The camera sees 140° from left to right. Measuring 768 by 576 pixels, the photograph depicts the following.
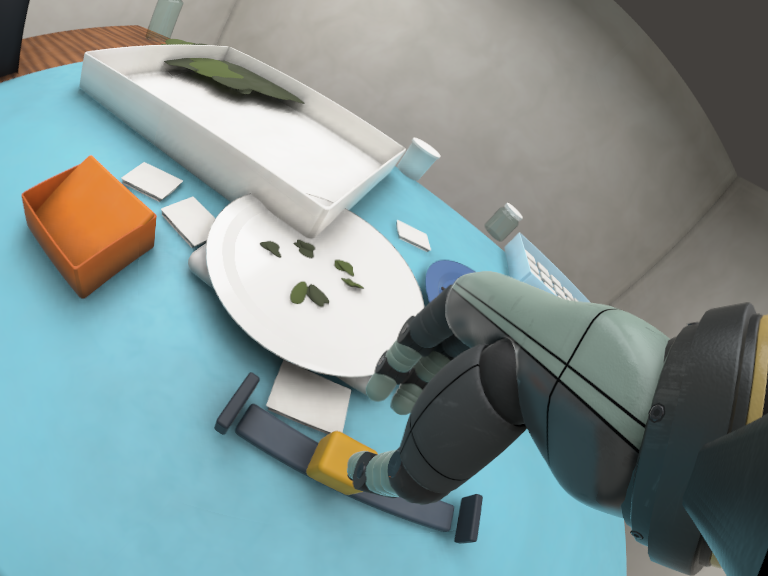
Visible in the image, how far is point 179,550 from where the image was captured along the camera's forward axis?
14.8 centimetres

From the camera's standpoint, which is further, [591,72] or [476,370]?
[591,72]

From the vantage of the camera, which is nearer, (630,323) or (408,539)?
(630,323)

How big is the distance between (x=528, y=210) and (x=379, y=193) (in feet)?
6.45

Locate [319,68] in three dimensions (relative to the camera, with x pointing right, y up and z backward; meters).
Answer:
(-0.516, 1.755, -2.043)

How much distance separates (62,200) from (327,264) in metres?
0.38

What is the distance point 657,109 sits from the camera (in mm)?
1466

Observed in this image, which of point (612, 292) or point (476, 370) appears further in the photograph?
point (612, 292)

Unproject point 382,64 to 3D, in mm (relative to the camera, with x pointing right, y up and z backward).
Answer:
(-11, 1675, -1936)

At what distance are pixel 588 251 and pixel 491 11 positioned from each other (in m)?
2.07

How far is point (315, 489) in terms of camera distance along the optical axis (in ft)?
0.83

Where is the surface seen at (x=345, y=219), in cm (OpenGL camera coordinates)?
(-6.4, 11.4, -51.3)

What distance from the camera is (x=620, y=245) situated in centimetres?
216.4

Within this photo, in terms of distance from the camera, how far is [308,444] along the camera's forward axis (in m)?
0.27

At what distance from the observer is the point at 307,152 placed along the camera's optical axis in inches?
26.58

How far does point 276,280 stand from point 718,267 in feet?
9.53

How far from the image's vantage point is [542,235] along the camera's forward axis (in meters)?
2.35

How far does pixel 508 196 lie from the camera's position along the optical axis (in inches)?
89.25

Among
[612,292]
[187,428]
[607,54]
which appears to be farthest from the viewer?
[612,292]

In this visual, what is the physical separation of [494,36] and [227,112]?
2047 millimetres

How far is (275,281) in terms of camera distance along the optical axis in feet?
1.15

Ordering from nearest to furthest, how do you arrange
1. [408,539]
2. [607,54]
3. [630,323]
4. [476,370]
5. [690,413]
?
[690,413] < [630,323] < [476,370] < [408,539] < [607,54]

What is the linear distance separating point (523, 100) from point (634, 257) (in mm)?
1676
